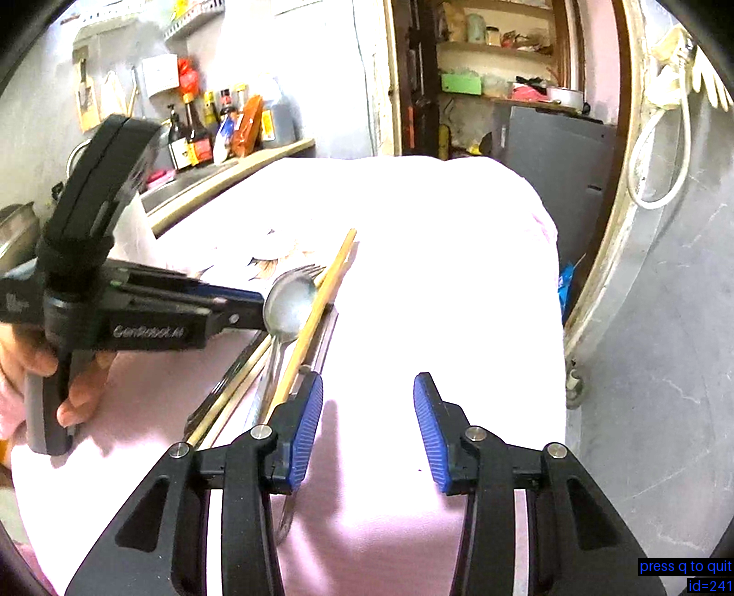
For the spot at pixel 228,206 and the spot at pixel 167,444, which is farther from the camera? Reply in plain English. That's the spot at pixel 228,206.
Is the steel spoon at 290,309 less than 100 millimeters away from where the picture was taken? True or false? false
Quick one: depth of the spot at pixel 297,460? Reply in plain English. Roughly 70 millimeters from the viewpoint.
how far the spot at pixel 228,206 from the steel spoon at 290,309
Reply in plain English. The distance is about 294 millimeters.
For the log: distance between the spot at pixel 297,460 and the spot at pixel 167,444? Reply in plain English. It comes to 115 millimeters.
